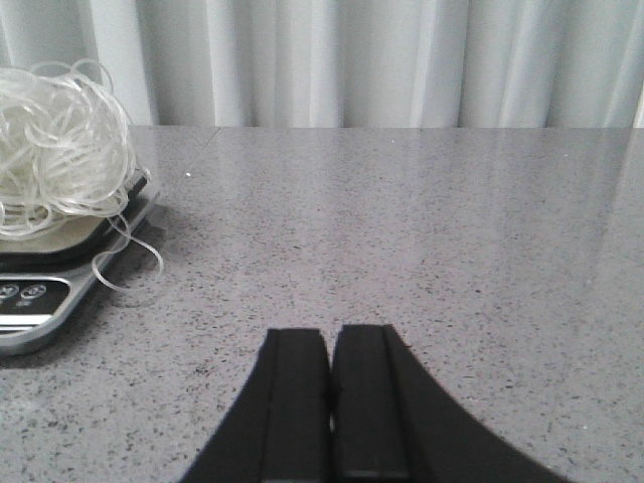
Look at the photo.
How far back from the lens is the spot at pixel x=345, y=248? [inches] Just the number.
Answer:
14.3
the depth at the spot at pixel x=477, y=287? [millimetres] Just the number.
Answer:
315
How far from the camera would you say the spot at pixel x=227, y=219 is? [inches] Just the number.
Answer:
16.0
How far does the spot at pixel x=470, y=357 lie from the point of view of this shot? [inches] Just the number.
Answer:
10.0
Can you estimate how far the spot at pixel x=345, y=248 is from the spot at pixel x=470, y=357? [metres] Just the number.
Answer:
0.133
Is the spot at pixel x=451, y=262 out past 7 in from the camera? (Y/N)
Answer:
Y.
